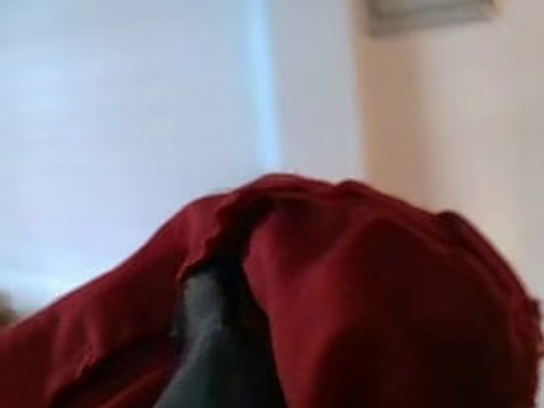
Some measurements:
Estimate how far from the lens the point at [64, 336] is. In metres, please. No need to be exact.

0.12 m

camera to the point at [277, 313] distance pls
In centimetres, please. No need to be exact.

7 cm

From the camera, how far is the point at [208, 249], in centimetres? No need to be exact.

9 cm

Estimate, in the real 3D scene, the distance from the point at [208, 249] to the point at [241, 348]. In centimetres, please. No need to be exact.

3 cm

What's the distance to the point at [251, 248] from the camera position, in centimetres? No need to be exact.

9 cm

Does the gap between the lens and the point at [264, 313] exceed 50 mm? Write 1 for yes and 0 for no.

1

